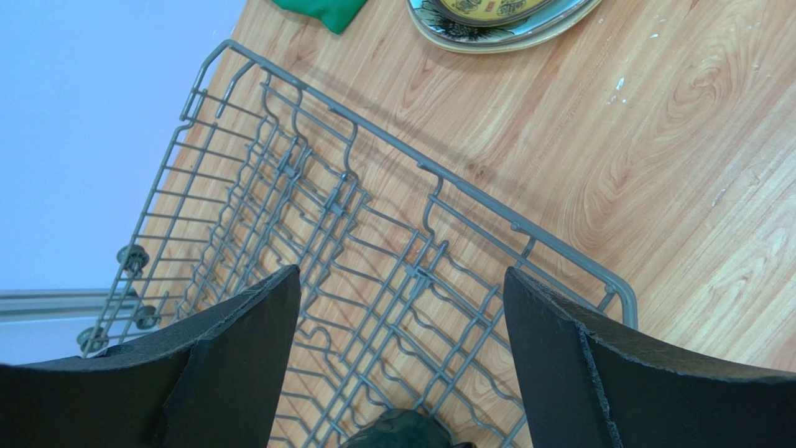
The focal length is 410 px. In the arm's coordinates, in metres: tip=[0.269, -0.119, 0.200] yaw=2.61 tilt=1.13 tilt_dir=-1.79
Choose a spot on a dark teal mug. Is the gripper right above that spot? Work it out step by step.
Dark teal mug: pixel (402, 431)
Spot straight below the gripper: (538, 288)
Error right in the picture ~ -0.096 m
Error up in the picture ~ -0.109 m
Picture right, in the arm's axes = (cos(yaw), sin(yaw)) = (cos(2.61), sin(2.61)) = (-0.862, 0.507)
Picture up, in the arm's axes = (-sin(yaw), cos(yaw)) = (-0.507, -0.862)
Move = error right * picture right + error up * picture up = -0.096 * (-0.862, 0.507) + (-0.109) * (-0.507, -0.862) = (0.138, 0.045) m
Goal = tip + move = (0.269, -0.119) + (0.138, 0.045) = (0.407, -0.074) m
Length of the move = sqrt(0.138**2 + 0.045**2) = 0.145 m
Lined up (within 0.02 m)? 0.145 >= 0.02, so no
